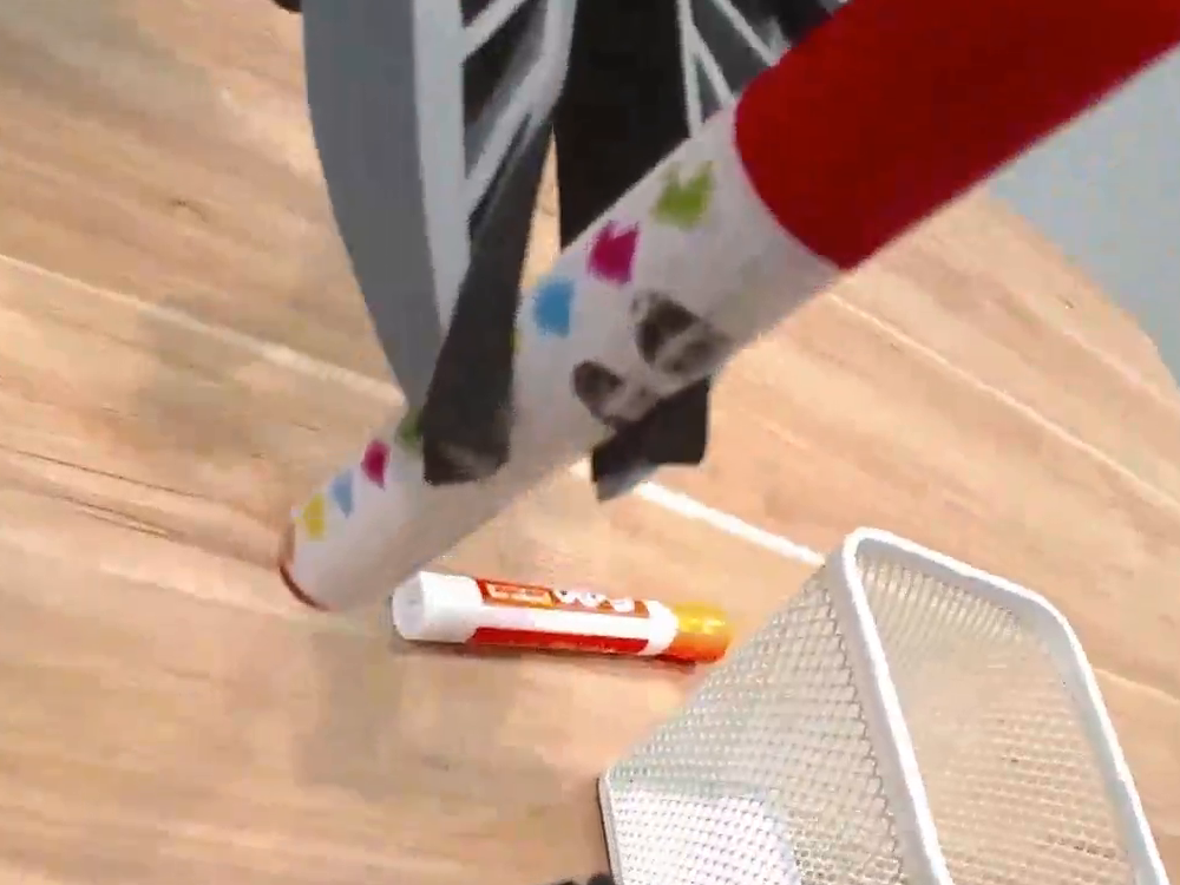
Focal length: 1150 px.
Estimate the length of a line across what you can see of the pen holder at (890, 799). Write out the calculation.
Real span ≈ 13.5 cm
Edges: (602, 802), (1109, 723)
Span in the image = √((1109 - 602)² + (802 - 723)²) = 513 px
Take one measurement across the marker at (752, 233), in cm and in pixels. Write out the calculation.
Real span ≈ 1.6 cm
Edges: (684, 142), (804, 302)
Span in the image = √((804 - 684)² + (302 - 142)²) = 200 px
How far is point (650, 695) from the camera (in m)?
0.360
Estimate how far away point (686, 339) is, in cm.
9.8
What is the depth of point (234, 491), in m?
0.300
